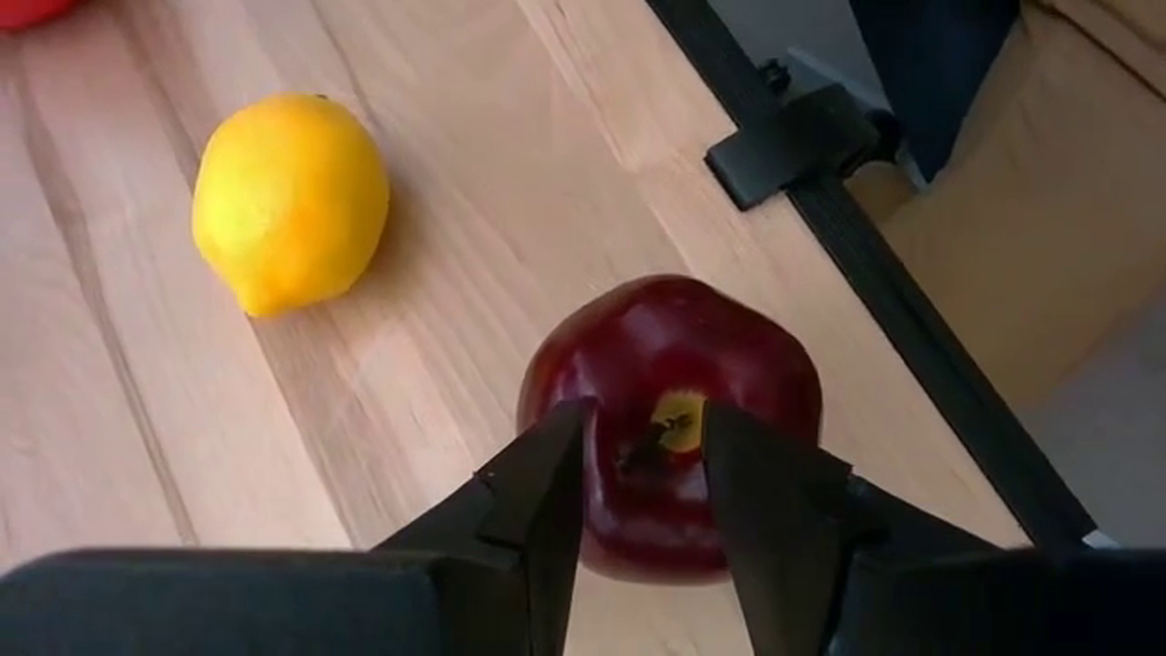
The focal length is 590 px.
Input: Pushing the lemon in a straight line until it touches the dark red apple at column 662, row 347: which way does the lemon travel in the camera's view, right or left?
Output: right
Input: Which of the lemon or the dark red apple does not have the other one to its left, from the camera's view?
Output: the lemon
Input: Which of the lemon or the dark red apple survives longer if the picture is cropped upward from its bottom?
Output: the lemon
